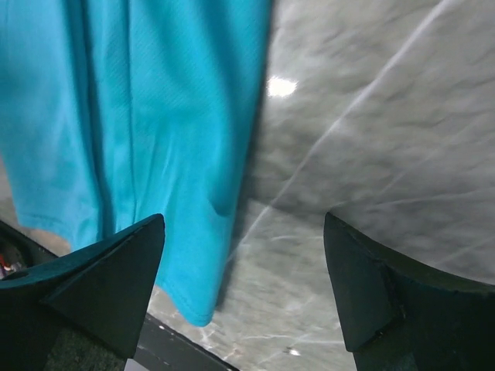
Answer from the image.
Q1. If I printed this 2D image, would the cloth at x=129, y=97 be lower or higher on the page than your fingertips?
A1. higher

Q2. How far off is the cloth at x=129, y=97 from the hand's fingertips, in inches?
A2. roughly 3.4in

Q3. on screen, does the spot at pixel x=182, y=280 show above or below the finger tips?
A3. below

